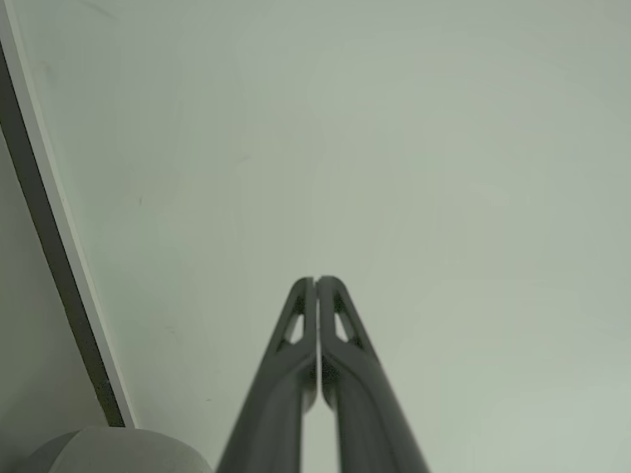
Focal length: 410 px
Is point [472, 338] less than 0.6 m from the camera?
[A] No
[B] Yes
A
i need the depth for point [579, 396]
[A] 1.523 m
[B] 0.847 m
B
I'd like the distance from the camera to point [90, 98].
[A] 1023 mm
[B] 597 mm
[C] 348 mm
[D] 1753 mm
B
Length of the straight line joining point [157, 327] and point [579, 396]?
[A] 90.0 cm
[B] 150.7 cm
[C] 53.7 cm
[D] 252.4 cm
A
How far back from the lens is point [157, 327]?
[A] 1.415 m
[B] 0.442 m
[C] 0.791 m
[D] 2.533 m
C
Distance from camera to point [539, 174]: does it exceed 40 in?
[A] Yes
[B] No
B
